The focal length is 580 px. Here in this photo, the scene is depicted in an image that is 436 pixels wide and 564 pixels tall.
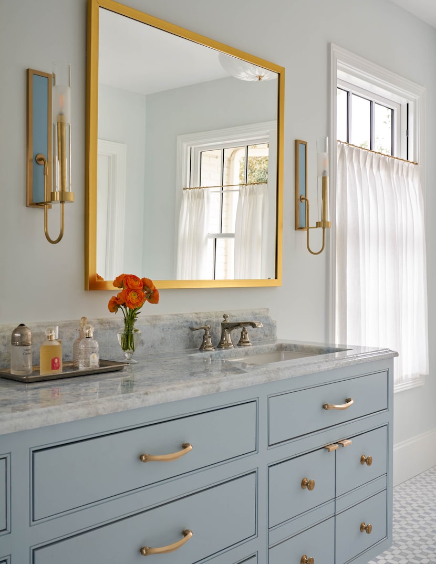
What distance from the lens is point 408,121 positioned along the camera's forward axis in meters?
3.62

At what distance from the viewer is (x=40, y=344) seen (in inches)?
67.7

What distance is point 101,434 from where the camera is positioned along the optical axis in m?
1.28

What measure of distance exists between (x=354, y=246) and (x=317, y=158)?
70 cm

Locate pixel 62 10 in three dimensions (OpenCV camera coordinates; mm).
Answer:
(-486, -849, 1805)

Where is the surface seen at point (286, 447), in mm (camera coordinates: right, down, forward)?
(210, 512, 1781)

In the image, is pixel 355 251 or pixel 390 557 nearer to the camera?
pixel 390 557

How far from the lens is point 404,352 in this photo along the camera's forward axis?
11.2 ft

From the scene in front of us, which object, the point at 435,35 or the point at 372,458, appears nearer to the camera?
the point at 372,458

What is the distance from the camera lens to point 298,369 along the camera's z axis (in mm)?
1796

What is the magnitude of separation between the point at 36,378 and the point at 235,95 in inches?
57.7

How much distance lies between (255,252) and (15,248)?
3.54 feet

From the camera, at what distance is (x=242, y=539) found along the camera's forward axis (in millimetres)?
1632

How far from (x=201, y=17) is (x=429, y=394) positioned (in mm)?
2711

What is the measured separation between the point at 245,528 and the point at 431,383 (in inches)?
97.8

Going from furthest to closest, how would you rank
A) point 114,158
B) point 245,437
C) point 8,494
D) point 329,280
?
point 329,280 > point 114,158 > point 245,437 > point 8,494

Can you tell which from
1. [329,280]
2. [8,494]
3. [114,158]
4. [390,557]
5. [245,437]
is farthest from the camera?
[329,280]

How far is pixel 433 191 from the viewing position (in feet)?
12.4

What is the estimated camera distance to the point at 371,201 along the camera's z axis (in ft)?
10.5

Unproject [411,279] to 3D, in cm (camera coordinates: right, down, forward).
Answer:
(117, -1, 349)

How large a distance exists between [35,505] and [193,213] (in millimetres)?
1300

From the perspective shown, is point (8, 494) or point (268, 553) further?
point (268, 553)

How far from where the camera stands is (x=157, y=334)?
6.79 ft
